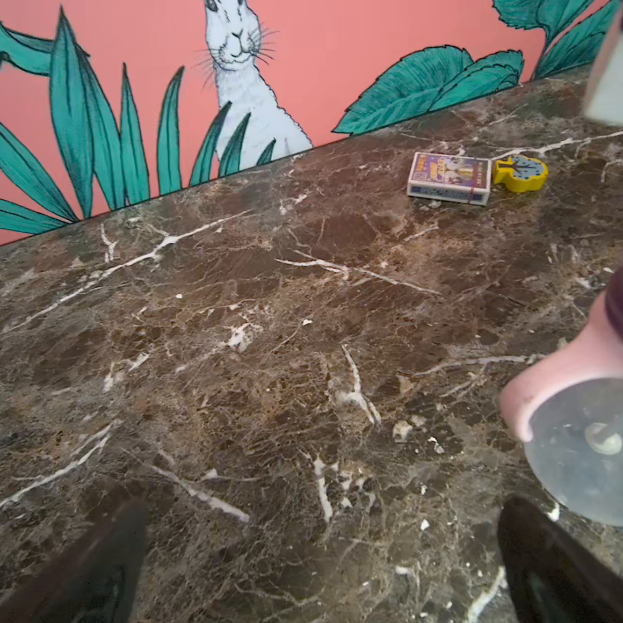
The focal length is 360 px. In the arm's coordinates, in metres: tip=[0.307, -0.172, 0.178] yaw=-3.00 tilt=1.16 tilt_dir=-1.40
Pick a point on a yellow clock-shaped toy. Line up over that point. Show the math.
Yellow clock-shaped toy: pixel (520, 171)
Where the gripper would land: (333, 581)
Gap right in the image: about 0.227 m
Gap up in the image: about 0.359 m
Image right, in the arm's axes = (cos(yaw), sin(yaw)) = (cos(-3.00), sin(-3.00)) = (-0.990, -0.141)
Image up, in the arm's axes = (-sin(yaw), cos(yaw)) = (0.141, -0.990)
Move = gap right * image right + gap up * image up = 0.227 * (-0.990, -0.141) + 0.359 * (0.141, -0.990) = (-0.174, -0.387) m
Target = tip + move = (0.307, -0.172) + (-0.174, -0.387) = (0.133, -0.559) m
Length of the move = sqrt((-0.174)^2 + (-0.387)^2) = 0.424 m
Lined up already (within 0.02 m)? 0.424 >= 0.02, so no
